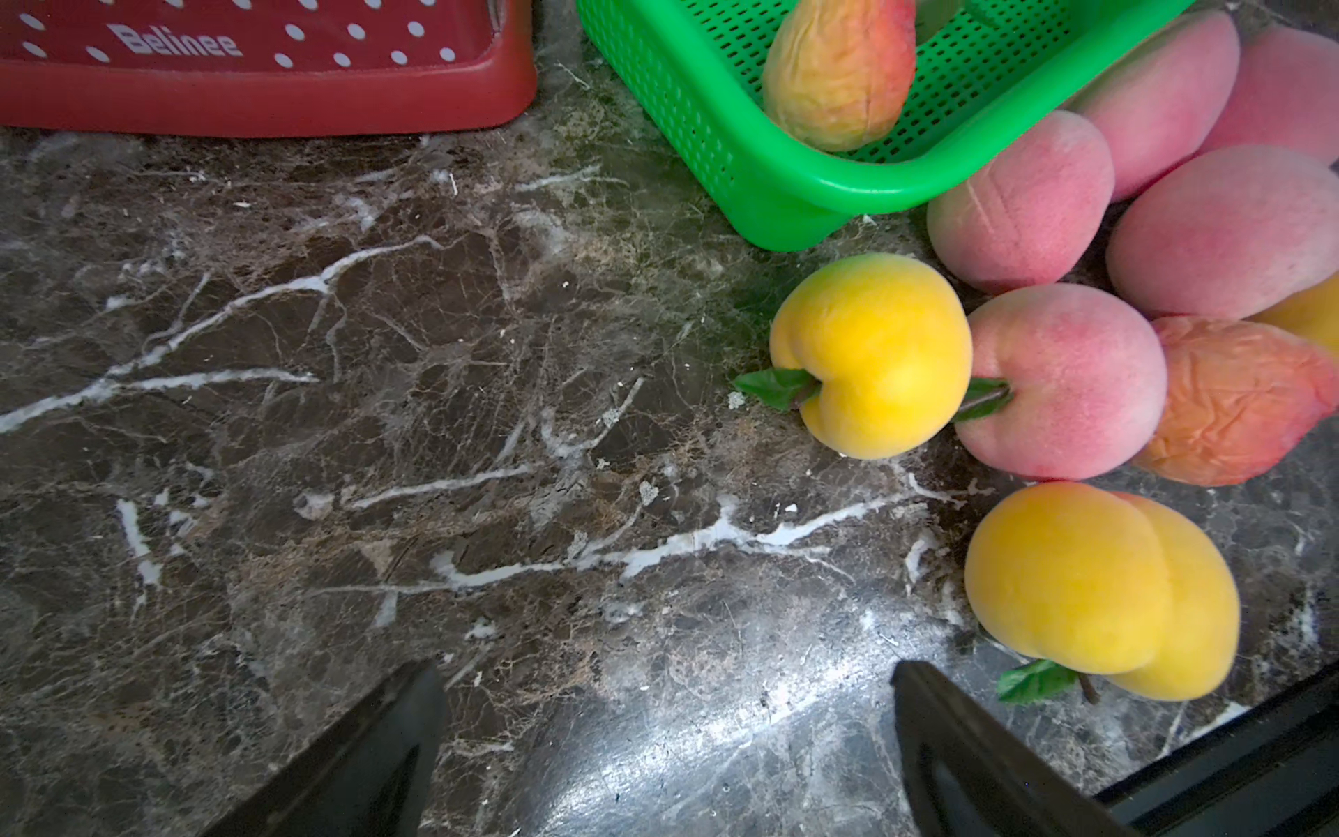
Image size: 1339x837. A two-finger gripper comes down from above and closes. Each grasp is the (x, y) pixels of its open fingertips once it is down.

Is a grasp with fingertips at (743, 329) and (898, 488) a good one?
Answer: No

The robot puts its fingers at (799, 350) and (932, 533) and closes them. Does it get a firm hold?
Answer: No

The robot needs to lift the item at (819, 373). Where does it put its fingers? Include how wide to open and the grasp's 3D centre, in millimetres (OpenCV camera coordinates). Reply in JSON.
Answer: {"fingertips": [[806, 270], [928, 448]], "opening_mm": 90, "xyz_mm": [88, -24, 206]}

